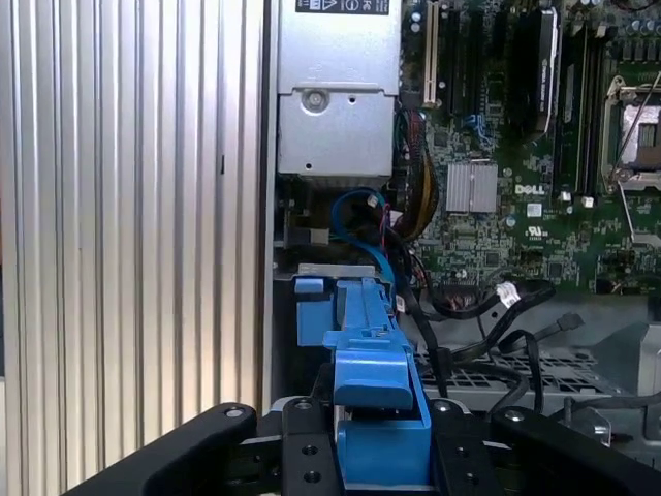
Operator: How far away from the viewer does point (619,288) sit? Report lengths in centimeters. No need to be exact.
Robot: 36 cm
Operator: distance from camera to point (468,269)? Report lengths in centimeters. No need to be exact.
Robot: 37 cm
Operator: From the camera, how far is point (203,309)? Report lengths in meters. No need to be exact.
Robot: 0.40 m
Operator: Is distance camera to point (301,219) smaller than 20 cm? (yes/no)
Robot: no
